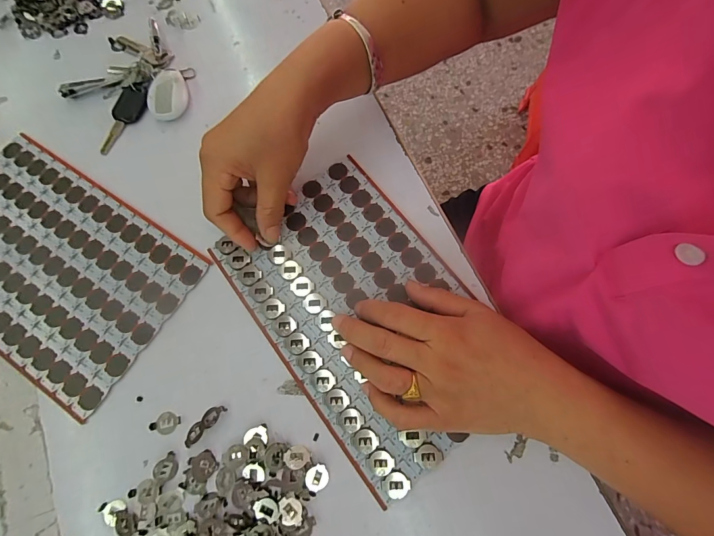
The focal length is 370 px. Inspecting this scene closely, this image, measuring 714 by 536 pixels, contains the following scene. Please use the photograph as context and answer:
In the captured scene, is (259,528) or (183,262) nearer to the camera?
(259,528)

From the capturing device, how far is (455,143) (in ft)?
4.033

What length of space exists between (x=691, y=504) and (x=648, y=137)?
0.722 ft

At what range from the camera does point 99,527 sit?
267 millimetres

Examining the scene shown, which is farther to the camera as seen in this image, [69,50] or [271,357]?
[69,50]

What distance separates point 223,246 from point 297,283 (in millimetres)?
75

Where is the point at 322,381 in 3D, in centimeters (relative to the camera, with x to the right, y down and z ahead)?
(-2.7, 8.9, 28.7)

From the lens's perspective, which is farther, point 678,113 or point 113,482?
point 113,482

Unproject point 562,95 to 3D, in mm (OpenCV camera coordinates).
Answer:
(136, -114, 239)

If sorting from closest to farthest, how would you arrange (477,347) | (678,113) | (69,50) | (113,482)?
(678,113) < (477,347) < (113,482) < (69,50)

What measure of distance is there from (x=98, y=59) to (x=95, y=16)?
0.064m

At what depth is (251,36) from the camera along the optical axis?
0.403 metres

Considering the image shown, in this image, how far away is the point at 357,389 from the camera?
28.7 centimetres

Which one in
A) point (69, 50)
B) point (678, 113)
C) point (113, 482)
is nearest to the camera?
point (678, 113)

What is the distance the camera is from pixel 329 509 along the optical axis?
26.4 cm

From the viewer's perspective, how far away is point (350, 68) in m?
0.283

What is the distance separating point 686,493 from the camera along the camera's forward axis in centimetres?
21.7

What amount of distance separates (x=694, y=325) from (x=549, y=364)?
90 millimetres

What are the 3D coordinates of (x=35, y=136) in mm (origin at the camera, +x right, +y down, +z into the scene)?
(-318, -130, 371)

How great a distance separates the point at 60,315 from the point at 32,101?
237 mm

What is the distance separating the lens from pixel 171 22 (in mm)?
411

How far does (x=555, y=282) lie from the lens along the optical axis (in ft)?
0.813

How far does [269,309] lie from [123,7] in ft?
1.306
